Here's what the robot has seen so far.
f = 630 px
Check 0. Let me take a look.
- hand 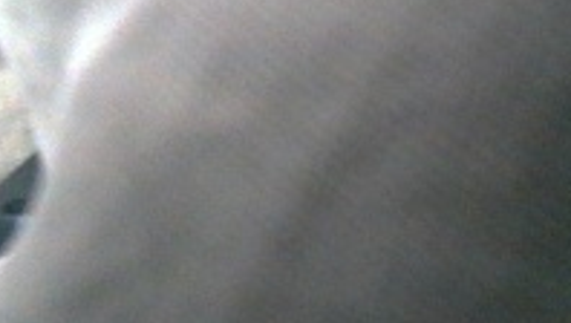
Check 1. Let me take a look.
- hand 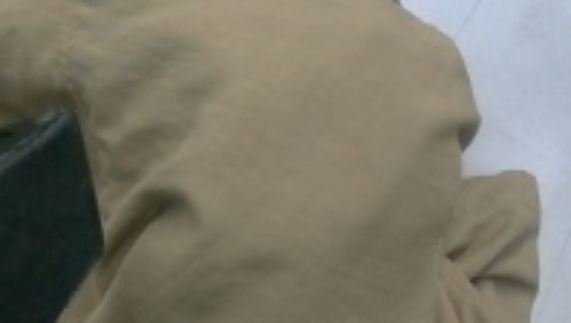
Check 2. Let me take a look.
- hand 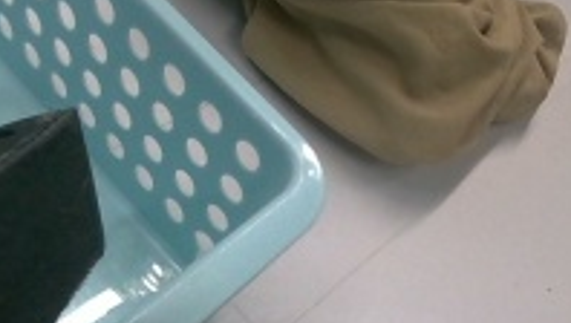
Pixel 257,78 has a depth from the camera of 287 mm.
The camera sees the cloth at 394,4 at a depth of 234 mm.
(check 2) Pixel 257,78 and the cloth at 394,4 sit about 77 mm from each other.
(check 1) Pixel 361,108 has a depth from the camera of 131 mm.
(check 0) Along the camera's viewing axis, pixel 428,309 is 45 mm out.
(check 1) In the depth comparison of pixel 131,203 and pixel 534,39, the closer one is pixel 131,203.
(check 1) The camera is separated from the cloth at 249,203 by 117 mm.
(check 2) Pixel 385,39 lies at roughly 240 mm from the camera.
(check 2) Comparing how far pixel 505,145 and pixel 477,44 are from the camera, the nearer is pixel 477,44.
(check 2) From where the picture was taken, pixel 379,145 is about 252 mm away.
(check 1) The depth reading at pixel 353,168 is 127 mm.
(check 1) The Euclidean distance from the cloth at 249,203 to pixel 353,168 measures 23 mm.
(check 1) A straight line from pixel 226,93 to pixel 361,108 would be 29 mm long.
